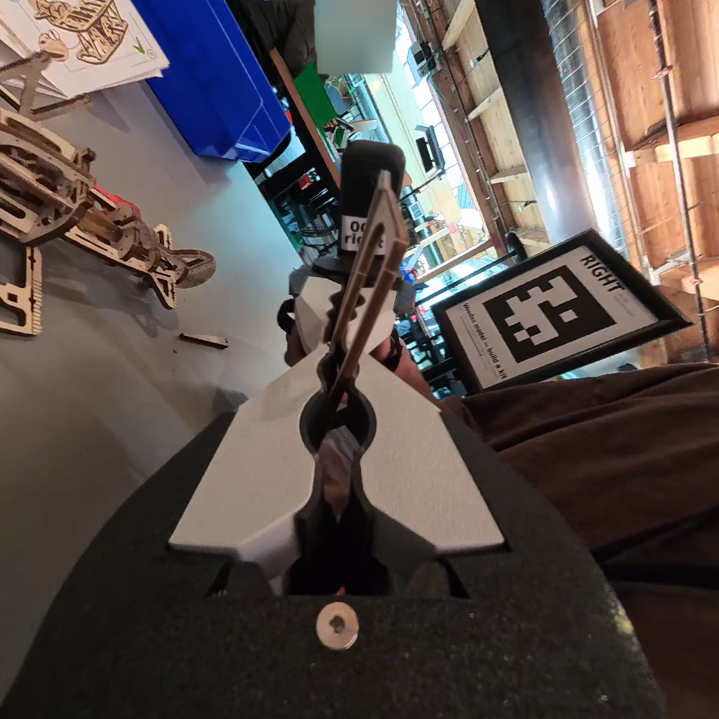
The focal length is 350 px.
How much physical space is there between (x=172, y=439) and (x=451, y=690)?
7.52 inches

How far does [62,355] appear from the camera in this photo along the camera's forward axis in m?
0.157

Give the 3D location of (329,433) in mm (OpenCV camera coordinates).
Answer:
(-34, 83, 383)

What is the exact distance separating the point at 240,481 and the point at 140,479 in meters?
0.124

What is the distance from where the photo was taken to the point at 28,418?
131mm

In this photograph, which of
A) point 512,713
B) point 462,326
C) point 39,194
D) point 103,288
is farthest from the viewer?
point 462,326

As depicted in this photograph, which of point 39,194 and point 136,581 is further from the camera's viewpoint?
point 39,194

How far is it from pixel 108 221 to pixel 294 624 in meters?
0.213

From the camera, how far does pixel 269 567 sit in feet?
0.214

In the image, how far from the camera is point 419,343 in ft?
11.569

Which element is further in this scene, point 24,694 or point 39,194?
point 39,194

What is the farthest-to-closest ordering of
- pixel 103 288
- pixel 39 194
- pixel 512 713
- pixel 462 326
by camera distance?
pixel 462 326
pixel 103 288
pixel 39 194
pixel 512 713

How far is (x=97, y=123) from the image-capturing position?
0.892 feet

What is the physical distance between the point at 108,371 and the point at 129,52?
26.3 cm

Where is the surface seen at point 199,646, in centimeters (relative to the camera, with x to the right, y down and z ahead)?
(-2.2, 3.9, 4.4)

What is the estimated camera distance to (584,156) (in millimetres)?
3385

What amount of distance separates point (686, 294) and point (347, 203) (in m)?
4.910

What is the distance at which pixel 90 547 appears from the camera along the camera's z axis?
0.193ft

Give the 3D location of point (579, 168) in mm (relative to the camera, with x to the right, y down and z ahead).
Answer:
(2137, -1843, 3673)

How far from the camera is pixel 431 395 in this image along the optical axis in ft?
1.469

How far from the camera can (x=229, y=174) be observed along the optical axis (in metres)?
0.520

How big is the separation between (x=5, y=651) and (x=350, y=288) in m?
0.156
